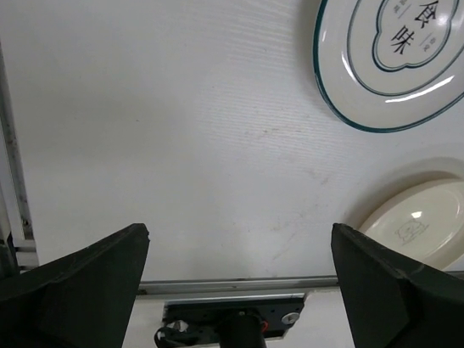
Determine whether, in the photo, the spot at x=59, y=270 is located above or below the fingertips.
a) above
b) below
b)
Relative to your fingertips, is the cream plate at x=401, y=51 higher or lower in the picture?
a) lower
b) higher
b)
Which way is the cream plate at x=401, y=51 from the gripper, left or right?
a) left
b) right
b)
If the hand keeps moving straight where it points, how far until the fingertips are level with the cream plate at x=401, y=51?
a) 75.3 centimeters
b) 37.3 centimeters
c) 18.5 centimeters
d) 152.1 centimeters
c)
